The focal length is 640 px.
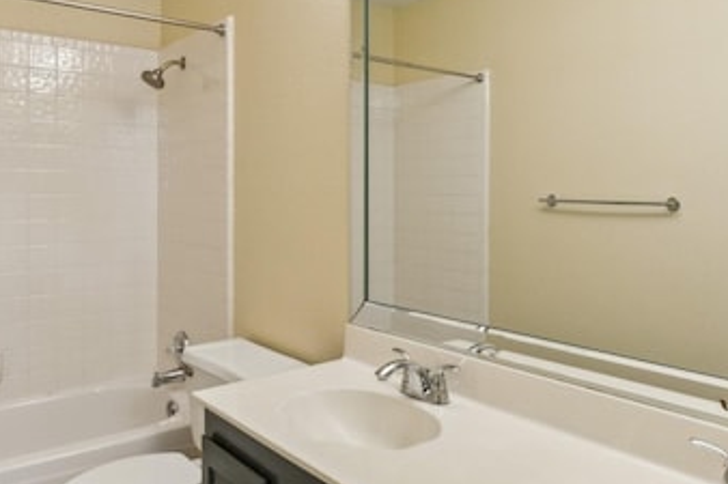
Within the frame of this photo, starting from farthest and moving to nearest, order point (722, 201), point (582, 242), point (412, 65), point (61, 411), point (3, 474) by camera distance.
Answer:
point (61, 411) > point (3, 474) > point (412, 65) > point (582, 242) > point (722, 201)

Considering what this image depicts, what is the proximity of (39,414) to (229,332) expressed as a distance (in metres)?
0.93

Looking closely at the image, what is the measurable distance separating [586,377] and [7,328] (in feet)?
8.07

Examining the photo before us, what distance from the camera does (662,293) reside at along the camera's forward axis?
3.82 feet

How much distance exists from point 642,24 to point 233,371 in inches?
58.1

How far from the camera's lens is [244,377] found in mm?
1925

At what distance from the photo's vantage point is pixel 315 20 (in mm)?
1962

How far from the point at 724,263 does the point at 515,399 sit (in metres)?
0.50

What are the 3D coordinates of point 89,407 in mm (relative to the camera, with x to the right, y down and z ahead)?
(-1165, 702, 2881)

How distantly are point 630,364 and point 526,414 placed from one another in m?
0.24

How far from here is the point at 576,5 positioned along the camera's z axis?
1293 millimetres

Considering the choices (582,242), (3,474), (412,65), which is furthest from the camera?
(3,474)

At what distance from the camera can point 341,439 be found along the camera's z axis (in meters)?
1.53

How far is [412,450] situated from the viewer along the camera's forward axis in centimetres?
119

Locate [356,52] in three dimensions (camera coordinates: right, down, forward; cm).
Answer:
(-2, -55, 181)

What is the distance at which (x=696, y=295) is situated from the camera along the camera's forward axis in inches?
43.7

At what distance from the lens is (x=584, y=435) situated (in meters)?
1.20

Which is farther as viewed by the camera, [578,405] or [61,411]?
[61,411]

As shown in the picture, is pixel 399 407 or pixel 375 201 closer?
pixel 399 407

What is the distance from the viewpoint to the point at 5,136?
2727mm

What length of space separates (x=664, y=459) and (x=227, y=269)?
1775 millimetres

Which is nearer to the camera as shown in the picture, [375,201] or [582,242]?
[582,242]

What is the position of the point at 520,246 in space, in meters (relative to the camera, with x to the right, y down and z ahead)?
(0.36, 0.01, 1.45)
